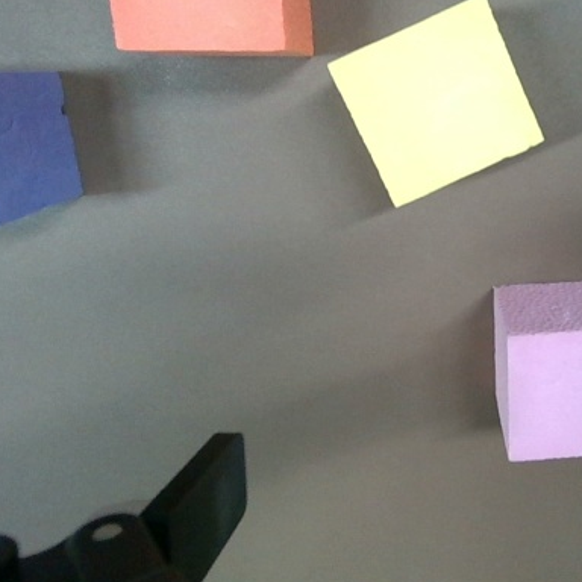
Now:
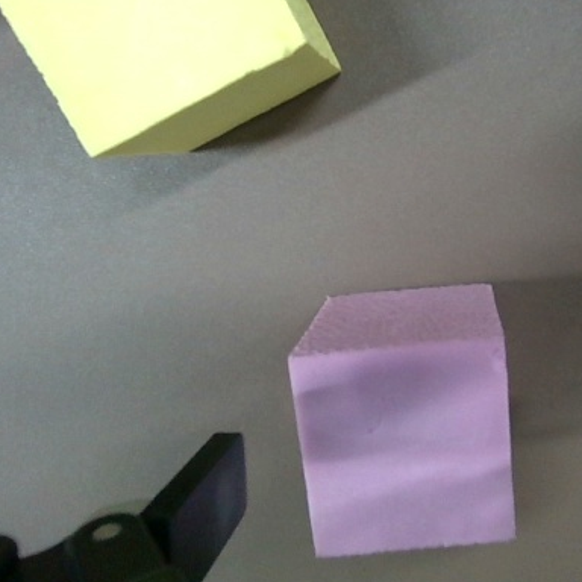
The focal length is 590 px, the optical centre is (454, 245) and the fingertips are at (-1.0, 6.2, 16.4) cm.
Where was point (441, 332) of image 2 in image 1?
out of view
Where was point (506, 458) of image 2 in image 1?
out of view
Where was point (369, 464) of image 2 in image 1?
[549, 404]
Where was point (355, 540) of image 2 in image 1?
[534, 451]
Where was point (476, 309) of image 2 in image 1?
out of view
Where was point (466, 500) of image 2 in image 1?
out of view
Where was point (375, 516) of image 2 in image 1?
[549, 436]
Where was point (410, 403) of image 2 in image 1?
[581, 366]
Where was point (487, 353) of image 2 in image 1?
out of view
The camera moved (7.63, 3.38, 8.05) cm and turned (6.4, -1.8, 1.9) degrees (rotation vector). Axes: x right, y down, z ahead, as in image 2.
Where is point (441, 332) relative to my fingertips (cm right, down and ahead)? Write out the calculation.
In image 1: out of view, so can't triangulate
Estimated depth ≈ 16.6 cm
Right of the camera = (x − centre x) × depth / focal length = (441 − 454) × 16.6 / 590 = -0.4 cm
Down from the camera = (y − centre y) × depth / focal length = (332 − 245) × 16.6 / 590 = 2.4 cm
From the fingertips = (right, down, depth) − fingertips = (-0.4, 2.4, 16.6) − (-1.0, 6.2, 16.4) = (0.6, -3.8, 0.2) cm
Between the fingers? no
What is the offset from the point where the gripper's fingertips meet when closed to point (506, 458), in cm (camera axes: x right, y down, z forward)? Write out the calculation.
In image 1: out of view, so can't triangulate
Estimated depth ≈ 16.5 cm
Right of the camera = (x − centre x) × depth / focal length = (506 − 454) × 16.5 / 590 = 1.5 cm
Down from the camera = (y − centre y) × depth / focal length = (458 − 245) × 16.5 / 590 = 6.0 cm
From the fingertips = (right, down, depth) − fingertips = (1.5, 6.0, 16.5) − (-1.0, 6.2, 16.4) = (2.5, -0.2, 0.1) cm
Between the fingers? maybe
